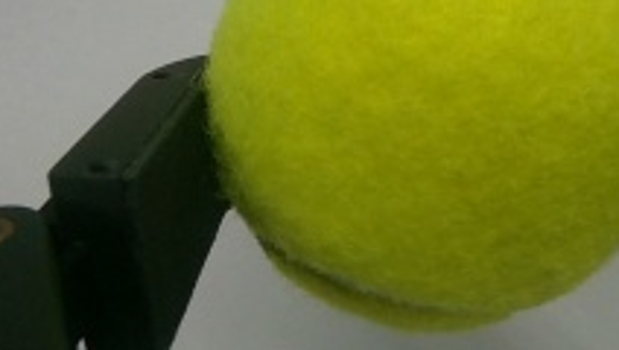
Tell me the distance from the viewpoint to the tennis ball at x=442, y=91.
(A) 0.070 metres
(B) 0.033 metres
(C) 0.008 metres
(D) 0.016 metres
-> (A)
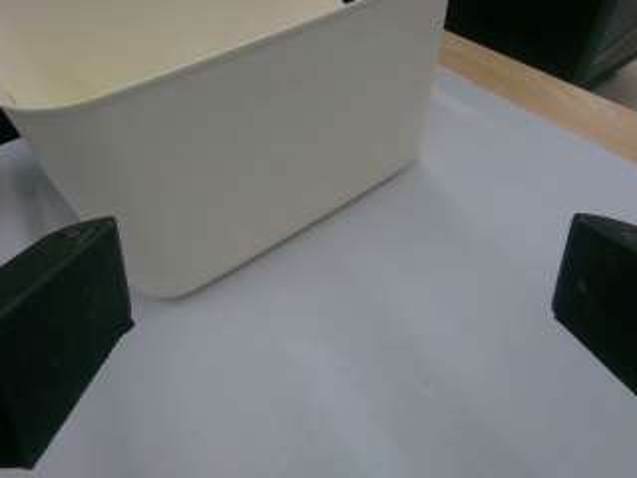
Tell me the distance from the viewpoint to pixel x=444, y=325.
(A) 0.255 metres
(B) 0.156 metres
-> (A)
